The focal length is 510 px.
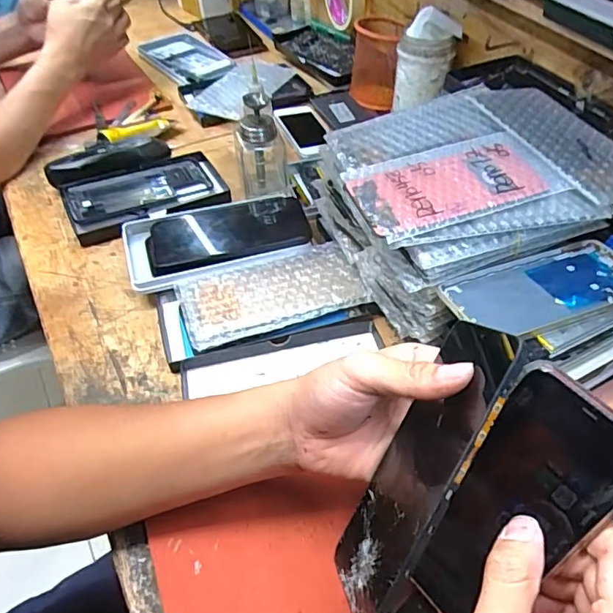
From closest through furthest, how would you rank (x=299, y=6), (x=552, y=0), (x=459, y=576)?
(x=459, y=576) < (x=552, y=0) < (x=299, y=6)

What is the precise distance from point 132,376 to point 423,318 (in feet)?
0.86

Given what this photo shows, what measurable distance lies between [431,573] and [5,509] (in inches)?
10.64

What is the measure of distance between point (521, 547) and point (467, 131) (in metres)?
0.36

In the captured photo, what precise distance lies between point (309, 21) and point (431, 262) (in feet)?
2.27

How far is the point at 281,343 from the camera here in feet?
1.56

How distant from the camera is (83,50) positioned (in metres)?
0.68

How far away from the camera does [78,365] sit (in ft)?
1.56

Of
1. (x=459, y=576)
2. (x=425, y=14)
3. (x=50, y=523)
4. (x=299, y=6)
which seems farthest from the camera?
(x=299, y=6)

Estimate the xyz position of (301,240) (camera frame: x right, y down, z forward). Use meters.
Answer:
(-0.003, -0.066, 0.532)

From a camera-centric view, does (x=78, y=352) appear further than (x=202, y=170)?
No

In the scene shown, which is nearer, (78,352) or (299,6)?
(78,352)

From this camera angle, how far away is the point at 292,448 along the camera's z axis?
1.052ft

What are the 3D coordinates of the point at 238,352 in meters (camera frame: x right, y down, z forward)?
(-0.059, 0.042, 0.470)

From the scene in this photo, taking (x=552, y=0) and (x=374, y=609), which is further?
(x=552, y=0)

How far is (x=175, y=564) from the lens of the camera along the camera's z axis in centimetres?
35.4

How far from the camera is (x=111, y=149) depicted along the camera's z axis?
0.65m

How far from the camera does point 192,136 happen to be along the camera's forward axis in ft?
2.40

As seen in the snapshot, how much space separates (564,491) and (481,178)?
257 millimetres

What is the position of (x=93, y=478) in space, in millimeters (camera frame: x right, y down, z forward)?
(-136, 111, 335)

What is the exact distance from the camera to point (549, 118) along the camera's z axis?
452 millimetres

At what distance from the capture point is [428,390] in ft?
0.87

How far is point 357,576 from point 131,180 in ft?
1.76
